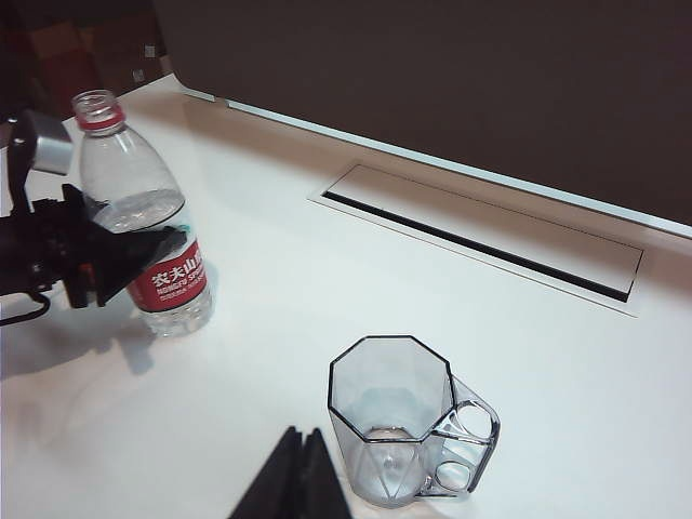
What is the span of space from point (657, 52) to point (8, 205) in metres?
0.770

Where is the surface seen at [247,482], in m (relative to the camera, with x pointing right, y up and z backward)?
(-0.078, -0.166, -0.364)

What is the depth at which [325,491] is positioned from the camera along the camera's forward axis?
81 millimetres

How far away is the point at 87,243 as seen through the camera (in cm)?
35.6

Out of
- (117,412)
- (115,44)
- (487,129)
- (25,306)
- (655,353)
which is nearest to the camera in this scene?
(117,412)

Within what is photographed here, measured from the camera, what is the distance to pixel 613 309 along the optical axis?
48.4 cm

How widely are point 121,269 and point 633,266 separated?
501 mm

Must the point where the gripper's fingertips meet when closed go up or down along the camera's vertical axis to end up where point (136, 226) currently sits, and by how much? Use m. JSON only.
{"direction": "up", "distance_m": 0.061}

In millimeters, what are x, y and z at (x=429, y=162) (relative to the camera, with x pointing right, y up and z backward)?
(111, 136, -702)

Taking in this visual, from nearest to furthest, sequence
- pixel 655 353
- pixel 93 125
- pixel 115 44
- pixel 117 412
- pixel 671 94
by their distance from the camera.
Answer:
pixel 93 125
pixel 117 412
pixel 655 353
pixel 671 94
pixel 115 44

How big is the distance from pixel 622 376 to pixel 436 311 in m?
0.169

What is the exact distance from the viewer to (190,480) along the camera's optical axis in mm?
367

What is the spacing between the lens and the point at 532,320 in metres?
0.478

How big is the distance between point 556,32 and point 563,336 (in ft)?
0.987

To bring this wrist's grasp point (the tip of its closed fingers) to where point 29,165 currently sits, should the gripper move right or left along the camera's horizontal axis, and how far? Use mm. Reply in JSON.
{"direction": "left", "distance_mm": 201}

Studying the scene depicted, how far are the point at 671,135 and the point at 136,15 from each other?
9.325 ft

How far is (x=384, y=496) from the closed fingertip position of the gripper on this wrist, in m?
0.273

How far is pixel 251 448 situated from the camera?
384 mm

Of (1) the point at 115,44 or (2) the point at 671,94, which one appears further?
(1) the point at 115,44

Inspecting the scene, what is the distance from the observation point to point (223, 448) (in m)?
0.385

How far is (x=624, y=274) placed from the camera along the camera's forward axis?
0.523 m

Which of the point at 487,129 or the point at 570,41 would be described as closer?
the point at 570,41

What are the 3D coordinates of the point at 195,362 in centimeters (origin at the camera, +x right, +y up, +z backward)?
(-14.3, -9.5, -44.8)

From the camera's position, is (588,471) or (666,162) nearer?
(588,471)

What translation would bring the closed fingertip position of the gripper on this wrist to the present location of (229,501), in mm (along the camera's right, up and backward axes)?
(-79, -137, -258)

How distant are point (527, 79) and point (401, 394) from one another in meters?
0.382

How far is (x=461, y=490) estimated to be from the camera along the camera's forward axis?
35.1 centimetres
